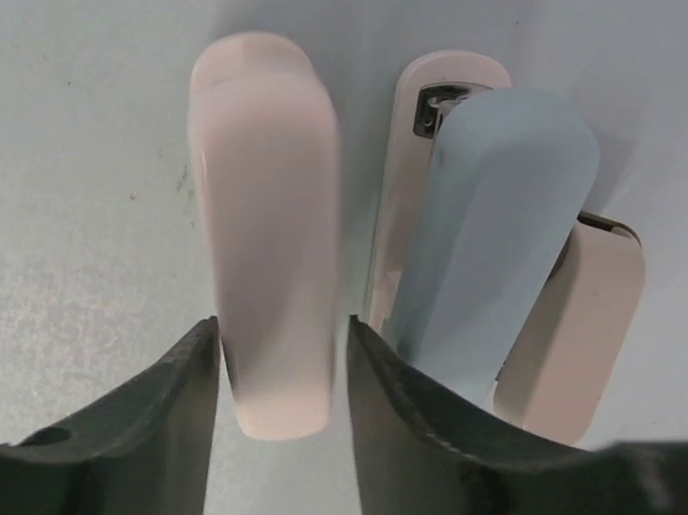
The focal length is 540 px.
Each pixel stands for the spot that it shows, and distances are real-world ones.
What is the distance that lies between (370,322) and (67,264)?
0.313 ft

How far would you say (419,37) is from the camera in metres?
0.141

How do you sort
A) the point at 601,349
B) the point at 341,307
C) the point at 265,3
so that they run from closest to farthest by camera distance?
the point at 265,3
the point at 601,349
the point at 341,307

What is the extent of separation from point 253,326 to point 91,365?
3.17 inches

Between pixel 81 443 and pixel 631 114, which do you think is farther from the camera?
pixel 631 114

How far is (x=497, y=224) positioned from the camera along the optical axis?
0.112 m

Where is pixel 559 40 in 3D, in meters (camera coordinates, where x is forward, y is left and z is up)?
(0.148, -0.056, 0.057)

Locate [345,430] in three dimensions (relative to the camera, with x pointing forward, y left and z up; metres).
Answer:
(0.206, 0.000, -0.067)

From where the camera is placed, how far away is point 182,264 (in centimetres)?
16.0

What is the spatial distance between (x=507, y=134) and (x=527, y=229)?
2.0 cm

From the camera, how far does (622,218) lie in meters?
0.179

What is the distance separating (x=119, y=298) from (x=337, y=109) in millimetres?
88

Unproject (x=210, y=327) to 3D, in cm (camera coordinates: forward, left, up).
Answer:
(13.2, 3.4, -1.8)

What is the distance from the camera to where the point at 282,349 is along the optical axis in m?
0.133

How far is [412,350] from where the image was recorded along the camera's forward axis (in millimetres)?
136

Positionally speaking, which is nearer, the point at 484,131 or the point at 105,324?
the point at 484,131

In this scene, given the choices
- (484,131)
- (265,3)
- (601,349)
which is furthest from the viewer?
(601,349)

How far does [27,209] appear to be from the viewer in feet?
0.470

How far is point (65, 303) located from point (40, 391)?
0.039m

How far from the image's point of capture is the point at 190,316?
17.0 cm

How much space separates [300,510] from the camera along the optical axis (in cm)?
22.6

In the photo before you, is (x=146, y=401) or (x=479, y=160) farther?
(x=479, y=160)

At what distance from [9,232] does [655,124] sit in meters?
0.190
